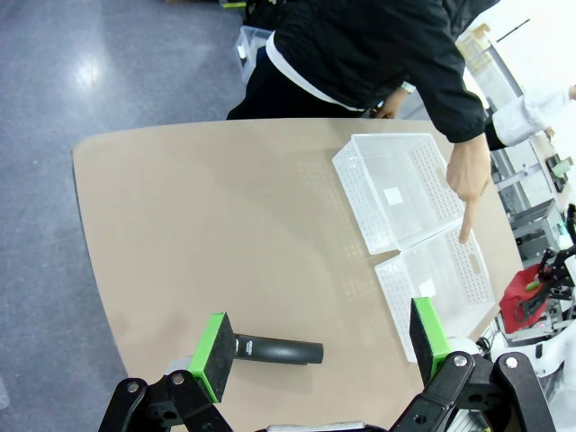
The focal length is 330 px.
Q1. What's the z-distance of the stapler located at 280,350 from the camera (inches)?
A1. 14.9 in

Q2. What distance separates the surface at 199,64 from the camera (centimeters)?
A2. 164.0 cm

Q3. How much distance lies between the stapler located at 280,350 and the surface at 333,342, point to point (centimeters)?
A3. 12.8 cm

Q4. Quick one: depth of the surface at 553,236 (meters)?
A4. 1.714 m

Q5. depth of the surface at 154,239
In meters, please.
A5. 0.391 m

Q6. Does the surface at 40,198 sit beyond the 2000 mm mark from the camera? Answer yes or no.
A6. No

